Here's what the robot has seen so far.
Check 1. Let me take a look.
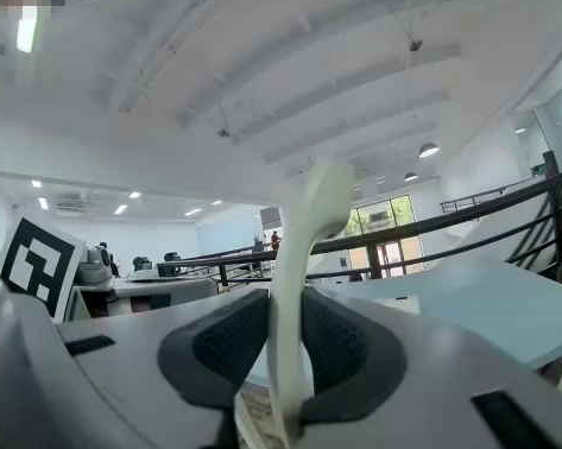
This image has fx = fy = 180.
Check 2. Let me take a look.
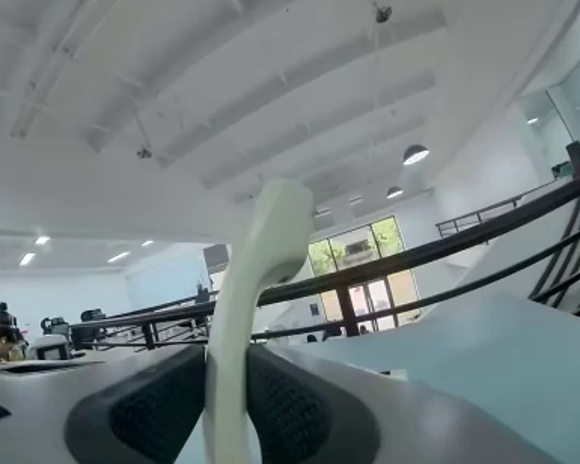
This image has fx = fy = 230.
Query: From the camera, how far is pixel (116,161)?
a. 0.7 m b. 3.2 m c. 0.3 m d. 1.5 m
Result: b.
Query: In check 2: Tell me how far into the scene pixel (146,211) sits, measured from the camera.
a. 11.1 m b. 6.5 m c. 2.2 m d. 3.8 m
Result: d.
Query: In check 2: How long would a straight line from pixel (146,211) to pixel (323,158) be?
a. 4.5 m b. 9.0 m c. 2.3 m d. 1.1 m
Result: a.
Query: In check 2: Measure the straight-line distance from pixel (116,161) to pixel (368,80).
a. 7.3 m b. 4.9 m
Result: b.
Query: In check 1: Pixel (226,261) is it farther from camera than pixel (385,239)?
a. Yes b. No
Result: a.
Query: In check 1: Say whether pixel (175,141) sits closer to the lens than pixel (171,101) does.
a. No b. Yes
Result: a.
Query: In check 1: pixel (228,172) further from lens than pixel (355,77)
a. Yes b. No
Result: a.
